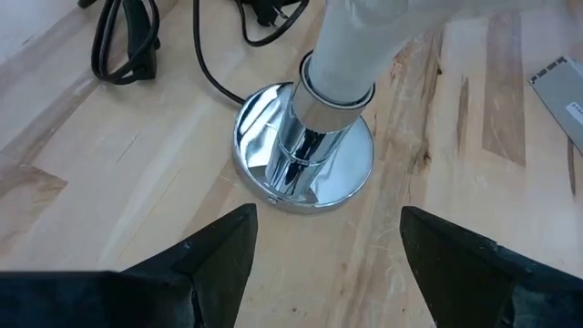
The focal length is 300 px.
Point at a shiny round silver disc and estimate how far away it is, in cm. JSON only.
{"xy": [342, 176], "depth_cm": 19.6}
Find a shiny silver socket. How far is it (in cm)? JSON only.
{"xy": [304, 148], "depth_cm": 17.5}
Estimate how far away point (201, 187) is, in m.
0.19
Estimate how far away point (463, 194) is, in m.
0.23
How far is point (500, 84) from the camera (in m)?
0.30
